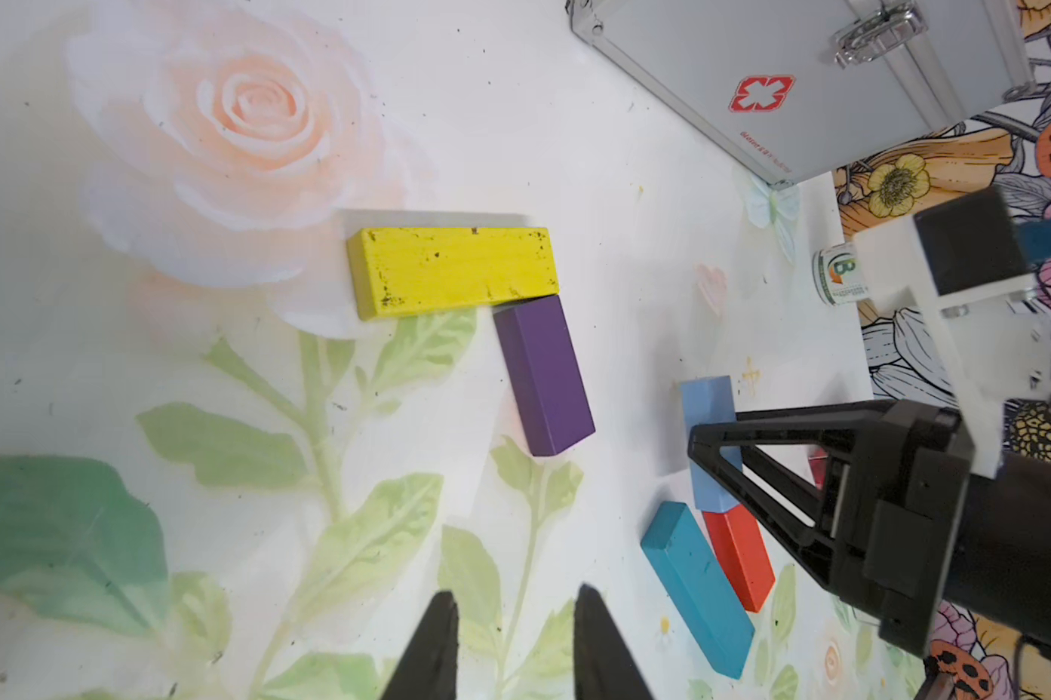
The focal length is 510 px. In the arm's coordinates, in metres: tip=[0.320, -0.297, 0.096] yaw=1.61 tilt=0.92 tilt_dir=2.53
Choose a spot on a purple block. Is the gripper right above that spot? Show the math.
Purple block: at (533, 334)
Spot straight below the gripper: (345, 550)
Offset right in the image ≈ 0.070 m
Offset up in the image ≈ 0.075 m
Image right, in the arm's axes = (cos(yaw), sin(yaw)) = (cos(1.61), sin(1.61)) = (-0.039, 0.999)
Image up, in the arm's axes = (-sin(yaw), cos(yaw)) = (-0.999, -0.039)
Move = offset right × image right + offset up × image up = 0.070 × (-0.039, 0.999) + 0.075 × (-0.999, -0.039) = (-0.078, 0.067) m
New position = tip + move = (0.320, -0.297) + (-0.078, 0.067) = (0.242, -0.230) m
Distance to move = √((-0.078)² + 0.067²) = 0.103 m
Lined up (within 0.02 m)? 0.103 ≥ 0.02, so no
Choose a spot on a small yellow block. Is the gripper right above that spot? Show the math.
Small yellow block: at (418, 271)
Spot straight below the gripper: (345, 550)
Offset right in the image ≈ 0.016 m
Offset up in the image ≈ 0.089 m
Image right, in the arm's axes = (cos(yaw), sin(yaw)) = (cos(1.61), sin(1.61)) = (-0.039, 0.999)
Image up, in the arm's axes = (-sin(yaw), cos(yaw)) = (-0.999, -0.039)
Move = offset right × image right + offset up × image up = 0.016 × (-0.039, 0.999) + 0.089 × (-0.999, -0.039) = (-0.090, 0.013) m
New position = tip + move = (0.320, -0.297) + (-0.090, 0.013) = (0.230, -0.284) m
Distance to move = √((-0.090)² + 0.013²) = 0.091 m
Lined up (within 0.02 m)? 0.091 ≥ 0.02, so no
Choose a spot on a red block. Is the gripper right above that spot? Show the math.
Red block: at (735, 532)
Spot straight below the gripper: (345, 550)
Offset right in the image ≈ 0.221 m
Offset up in the image ≈ -0.013 m (measured parallel to the ground, though from here the point appears above the landing spot)
Image right, in the arm's axes = (cos(yaw), sin(yaw)) = (cos(1.61), sin(1.61)) = (-0.039, 0.999)
Image up, in the arm's axes = (-sin(yaw), cos(yaw)) = (-0.999, -0.039)
Move = offset right × image right + offset up × image up = 0.221 × (-0.039, 0.999) + (-0.013) × (-0.999, -0.039) = (0.004, 0.221) m
New position = tip + move = (0.320, -0.297) + (0.004, 0.221) = (0.324, -0.076) m
Distance to move = √(0.004² + 0.221²) = 0.221 m
Lined up (within 0.02 m)? 0.221 ≥ 0.02, so no
